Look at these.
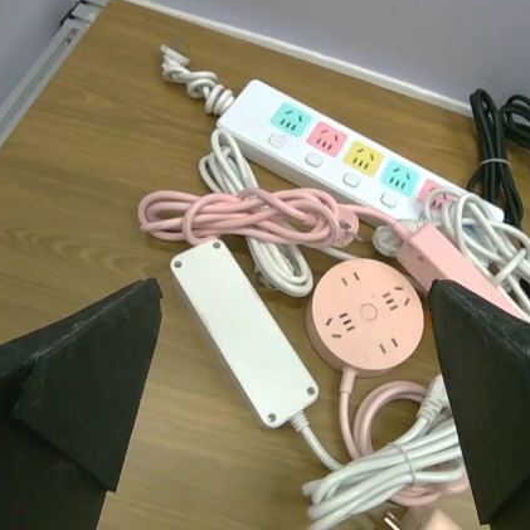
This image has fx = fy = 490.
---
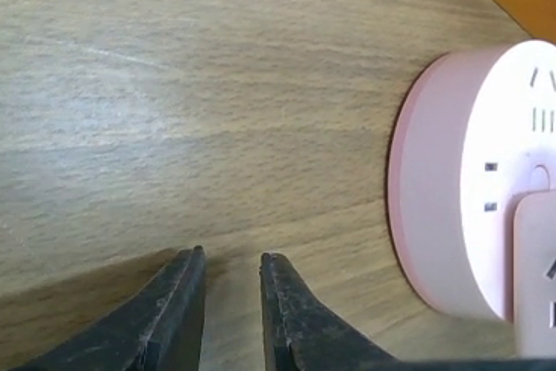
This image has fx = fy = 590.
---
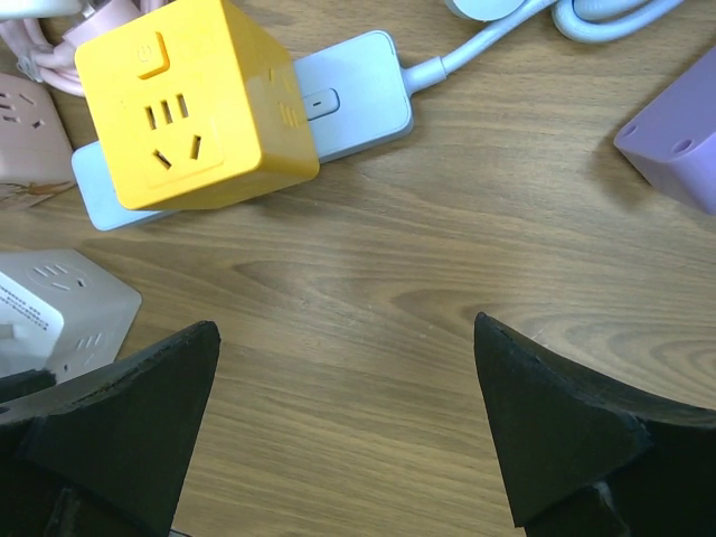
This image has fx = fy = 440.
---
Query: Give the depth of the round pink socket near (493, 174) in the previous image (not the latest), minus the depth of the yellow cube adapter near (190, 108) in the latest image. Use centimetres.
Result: 4.1
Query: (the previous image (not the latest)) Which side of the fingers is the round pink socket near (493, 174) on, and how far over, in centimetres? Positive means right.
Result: +8.0
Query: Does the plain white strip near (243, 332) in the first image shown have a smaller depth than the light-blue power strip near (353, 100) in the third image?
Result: nope
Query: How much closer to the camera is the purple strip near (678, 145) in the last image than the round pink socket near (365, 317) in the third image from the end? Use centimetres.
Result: 26.5
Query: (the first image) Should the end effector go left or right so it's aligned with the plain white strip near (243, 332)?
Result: left
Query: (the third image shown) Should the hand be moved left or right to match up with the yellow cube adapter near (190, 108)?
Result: left
